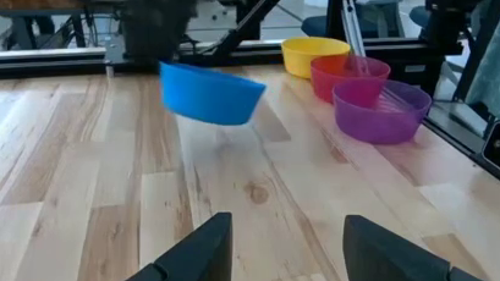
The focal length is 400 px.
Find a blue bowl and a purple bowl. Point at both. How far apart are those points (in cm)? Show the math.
Blue bowl: at (212, 97), depth ≈ 39.1 cm
Purple bowl: at (386, 98), depth ≈ 54.6 cm
Offset across the image ≈ 22.6 cm
Depth offset = 54.6 - 39.1 = 15.5 cm
Distance = √(offset across the image² + depth offset²) = √(22.6² + 15.5²) = 27.4 cm
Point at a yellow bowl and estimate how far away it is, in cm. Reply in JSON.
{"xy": [298, 66], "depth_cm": 67.0}
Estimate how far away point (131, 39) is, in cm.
41.2
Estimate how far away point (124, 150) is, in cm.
45.7
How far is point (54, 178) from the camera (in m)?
0.40
